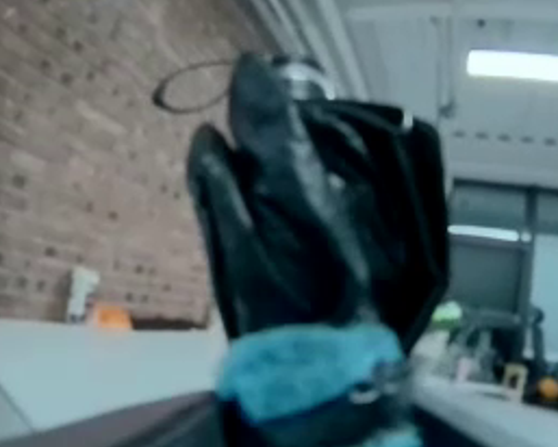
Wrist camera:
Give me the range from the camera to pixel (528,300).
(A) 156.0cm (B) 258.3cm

(B) 258.3cm

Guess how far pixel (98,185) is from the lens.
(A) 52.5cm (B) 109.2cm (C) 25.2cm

(B) 109.2cm

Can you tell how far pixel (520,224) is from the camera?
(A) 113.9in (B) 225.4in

(A) 113.9in

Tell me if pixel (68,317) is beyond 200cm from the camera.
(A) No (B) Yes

(A) No

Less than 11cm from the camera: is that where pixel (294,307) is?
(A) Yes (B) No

(A) Yes

